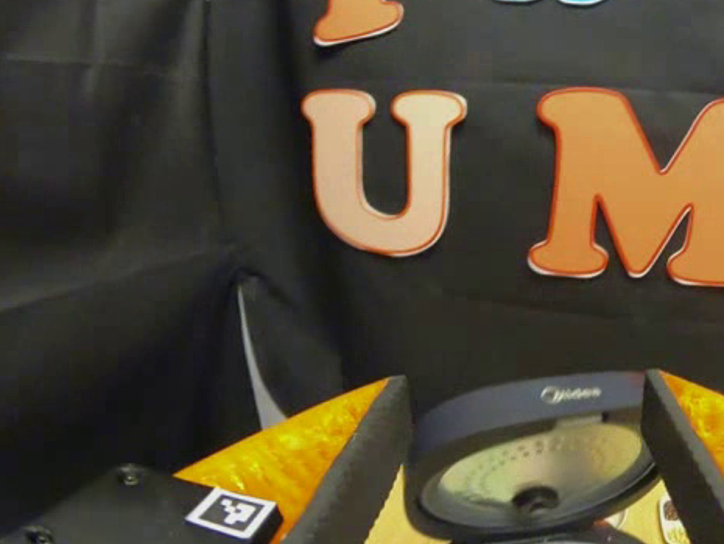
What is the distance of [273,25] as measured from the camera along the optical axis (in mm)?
899

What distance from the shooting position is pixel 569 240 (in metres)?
0.682

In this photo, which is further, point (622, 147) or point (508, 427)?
point (622, 147)

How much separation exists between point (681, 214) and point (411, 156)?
0.432m

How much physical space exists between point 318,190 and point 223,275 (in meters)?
0.307

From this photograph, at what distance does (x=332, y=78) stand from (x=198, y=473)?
83.6 centimetres

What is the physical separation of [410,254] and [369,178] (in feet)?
0.535

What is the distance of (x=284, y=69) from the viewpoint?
2.985 feet

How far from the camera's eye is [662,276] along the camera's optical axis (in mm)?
633

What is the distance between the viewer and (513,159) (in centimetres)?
68.9

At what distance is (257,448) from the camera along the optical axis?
12.3 cm

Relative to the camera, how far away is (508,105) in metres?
0.666

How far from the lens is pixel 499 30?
64.4 centimetres

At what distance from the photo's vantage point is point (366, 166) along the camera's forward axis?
0.837 m

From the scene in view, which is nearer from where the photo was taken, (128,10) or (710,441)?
(710,441)

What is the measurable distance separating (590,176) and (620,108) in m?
0.121

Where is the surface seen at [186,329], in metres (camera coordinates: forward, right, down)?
(0.952, -0.355, 0.141)

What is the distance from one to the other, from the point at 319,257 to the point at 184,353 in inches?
14.29

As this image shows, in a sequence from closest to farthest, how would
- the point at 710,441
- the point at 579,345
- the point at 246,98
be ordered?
1. the point at 710,441
2. the point at 579,345
3. the point at 246,98

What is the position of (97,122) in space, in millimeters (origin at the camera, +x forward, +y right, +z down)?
(737, -474, -245)

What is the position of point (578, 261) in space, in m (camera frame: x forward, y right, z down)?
(0.685, 0.316, -0.012)

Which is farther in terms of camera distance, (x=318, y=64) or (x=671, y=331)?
(x=318, y=64)

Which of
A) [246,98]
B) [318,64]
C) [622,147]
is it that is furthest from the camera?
[246,98]
